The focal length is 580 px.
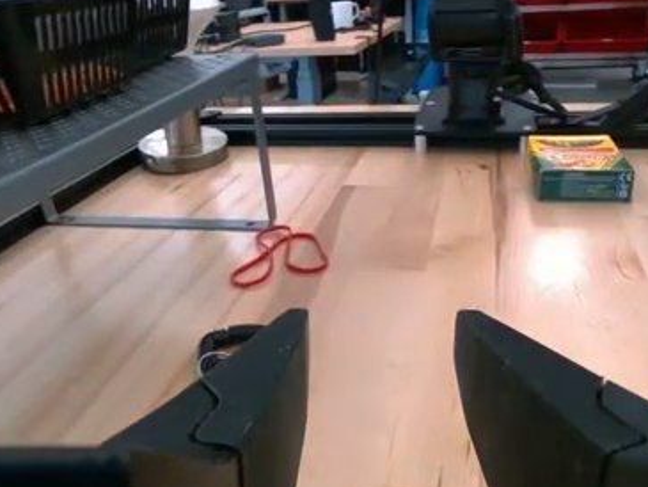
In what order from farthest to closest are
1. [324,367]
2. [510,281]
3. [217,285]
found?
1. [217,285]
2. [510,281]
3. [324,367]

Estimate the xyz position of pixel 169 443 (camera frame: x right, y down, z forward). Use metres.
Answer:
(-0.016, 0.021, 0.061)

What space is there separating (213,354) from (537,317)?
0.184 metres

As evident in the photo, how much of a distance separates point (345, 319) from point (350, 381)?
5.6 centimetres

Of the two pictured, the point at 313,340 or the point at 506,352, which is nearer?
the point at 506,352

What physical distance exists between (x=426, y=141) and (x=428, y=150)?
0.49 inches

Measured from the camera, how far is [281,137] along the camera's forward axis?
0.676 m

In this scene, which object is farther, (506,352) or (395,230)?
(395,230)

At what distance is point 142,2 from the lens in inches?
13.49

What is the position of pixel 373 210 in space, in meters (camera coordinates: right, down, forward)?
(0.042, -0.028, 0.486)

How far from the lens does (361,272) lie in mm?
394

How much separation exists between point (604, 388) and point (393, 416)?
20.9 cm

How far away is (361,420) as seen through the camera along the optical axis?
26.9 centimetres

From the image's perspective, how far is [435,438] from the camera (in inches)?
10.04

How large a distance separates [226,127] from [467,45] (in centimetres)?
29.4

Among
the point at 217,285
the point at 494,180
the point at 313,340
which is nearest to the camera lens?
the point at 313,340

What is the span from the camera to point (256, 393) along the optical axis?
7.2 centimetres

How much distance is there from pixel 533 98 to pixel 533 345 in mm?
594

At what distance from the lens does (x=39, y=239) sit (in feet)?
1.608

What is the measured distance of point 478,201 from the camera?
483 millimetres

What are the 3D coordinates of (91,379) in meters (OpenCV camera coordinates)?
(-0.126, 0.074, 0.314)

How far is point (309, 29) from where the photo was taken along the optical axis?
2107 millimetres

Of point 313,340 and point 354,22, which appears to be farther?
point 354,22
